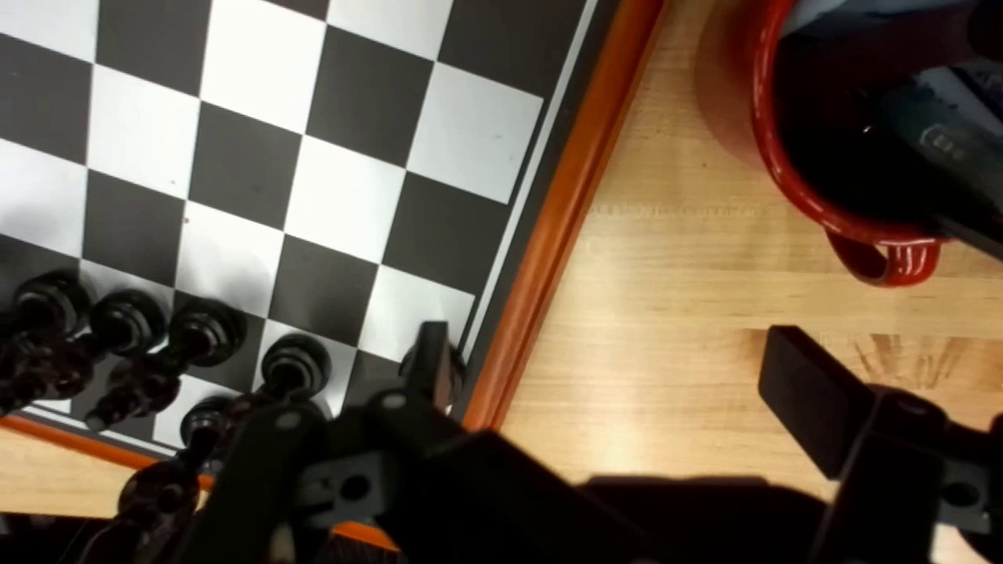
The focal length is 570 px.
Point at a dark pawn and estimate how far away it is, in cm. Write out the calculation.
Position in the image: (207, 330)
Endpoints: (89, 428), (233, 310)
Size in pixels = √((233 - 89)² + (428 - 310)²) = 186 px
True size ≈ 6.9 cm
Distance from the camera = focal length × true size / size in pixels = 570 × 6.9 / 186 = 21.1 cm
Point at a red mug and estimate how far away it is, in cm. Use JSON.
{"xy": [899, 265], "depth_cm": 16.5}
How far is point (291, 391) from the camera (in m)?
0.228
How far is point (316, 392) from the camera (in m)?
0.240
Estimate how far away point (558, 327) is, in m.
0.252
